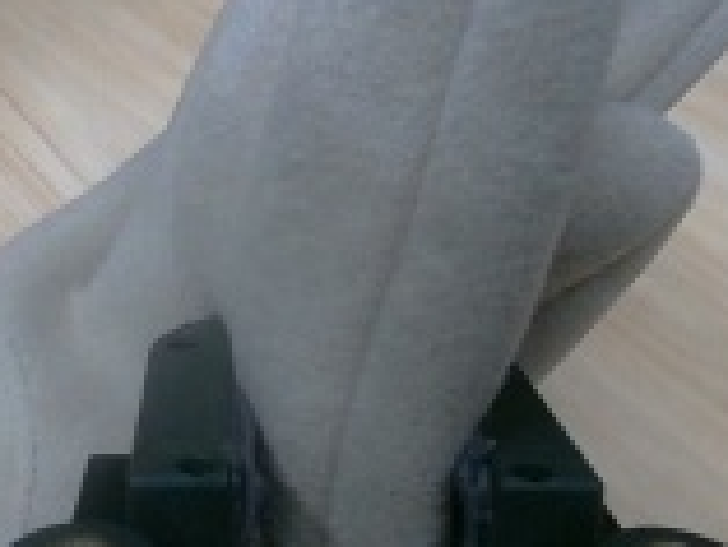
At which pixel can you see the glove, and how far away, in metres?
[401,173], 0.087 metres

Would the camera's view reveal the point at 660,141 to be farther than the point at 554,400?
No

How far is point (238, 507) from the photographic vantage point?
7.8 cm

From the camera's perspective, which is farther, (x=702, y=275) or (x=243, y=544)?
(x=702, y=275)

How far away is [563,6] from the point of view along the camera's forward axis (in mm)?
84

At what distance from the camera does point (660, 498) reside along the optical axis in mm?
200

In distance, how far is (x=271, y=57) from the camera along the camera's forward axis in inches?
3.72

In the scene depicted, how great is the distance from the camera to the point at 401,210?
8.7 cm

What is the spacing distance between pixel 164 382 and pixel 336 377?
0.052ft

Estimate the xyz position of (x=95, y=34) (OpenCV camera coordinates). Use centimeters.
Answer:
(-7.1, -6.2, 26.1)

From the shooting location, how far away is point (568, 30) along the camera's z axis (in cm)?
8.4

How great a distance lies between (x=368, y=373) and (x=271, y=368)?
0.033 feet

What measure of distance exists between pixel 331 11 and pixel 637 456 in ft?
0.47

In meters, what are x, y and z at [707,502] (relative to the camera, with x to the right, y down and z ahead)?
(0.065, 0.044, 0.201)

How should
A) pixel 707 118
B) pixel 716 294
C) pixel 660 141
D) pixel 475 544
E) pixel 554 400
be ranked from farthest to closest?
pixel 707 118 → pixel 716 294 → pixel 554 400 → pixel 660 141 → pixel 475 544

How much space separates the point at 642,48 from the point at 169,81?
12.6 centimetres

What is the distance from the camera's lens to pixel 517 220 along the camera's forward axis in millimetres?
86

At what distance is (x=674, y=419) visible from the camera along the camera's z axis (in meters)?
0.21
